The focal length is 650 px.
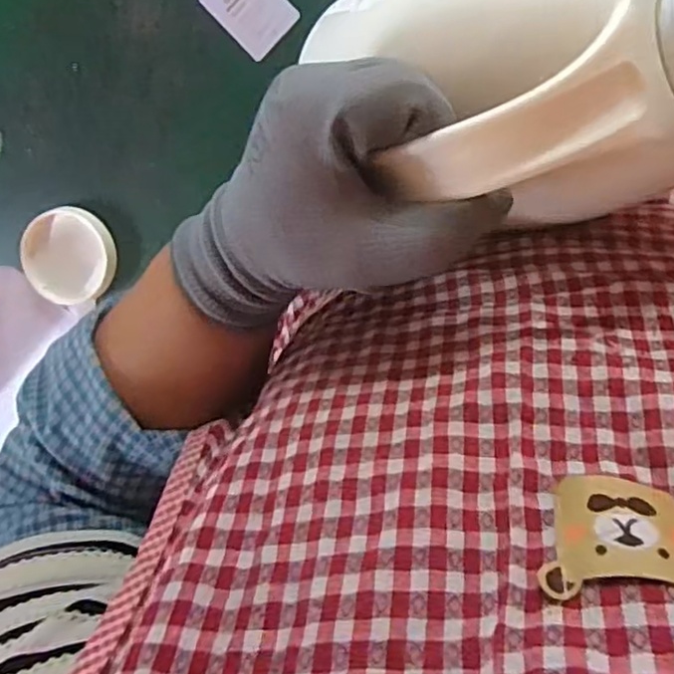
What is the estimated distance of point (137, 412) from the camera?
0.962 feet

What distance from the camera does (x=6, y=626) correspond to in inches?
10.71

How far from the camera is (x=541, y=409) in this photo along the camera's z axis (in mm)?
219

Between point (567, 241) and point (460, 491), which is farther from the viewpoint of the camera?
point (567, 241)

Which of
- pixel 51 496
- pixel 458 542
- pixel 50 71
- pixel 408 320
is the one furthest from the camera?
pixel 50 71

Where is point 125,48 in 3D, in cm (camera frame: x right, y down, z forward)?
(-16.9, -23.1, 49.6)

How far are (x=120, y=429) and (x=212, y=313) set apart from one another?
0.070 metres

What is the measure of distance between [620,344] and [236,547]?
145 millimetres

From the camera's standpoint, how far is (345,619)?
192mm

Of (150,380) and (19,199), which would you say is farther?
(19,199)

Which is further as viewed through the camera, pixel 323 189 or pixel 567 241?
pixel 567 241

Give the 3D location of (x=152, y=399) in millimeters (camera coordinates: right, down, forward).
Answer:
(-77, 24, 288)

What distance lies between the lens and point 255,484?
23.6 centimetres

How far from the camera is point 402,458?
21.9 centimetres

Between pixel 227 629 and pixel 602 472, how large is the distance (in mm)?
120

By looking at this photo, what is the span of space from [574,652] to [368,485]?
74mm

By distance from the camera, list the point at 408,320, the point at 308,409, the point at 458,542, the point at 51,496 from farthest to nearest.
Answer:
the point at 51,496, the point at 408,320, the point at 308,409, the point at 458,542

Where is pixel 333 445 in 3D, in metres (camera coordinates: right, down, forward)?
(-0.001, 0.035, 0.231)

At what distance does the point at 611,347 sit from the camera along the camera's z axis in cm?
22.5

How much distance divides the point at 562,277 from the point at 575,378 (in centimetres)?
5.3

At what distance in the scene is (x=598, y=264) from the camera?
0.857ft

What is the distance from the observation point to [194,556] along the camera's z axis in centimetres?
22.3

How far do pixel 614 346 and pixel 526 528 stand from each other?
0.071 m
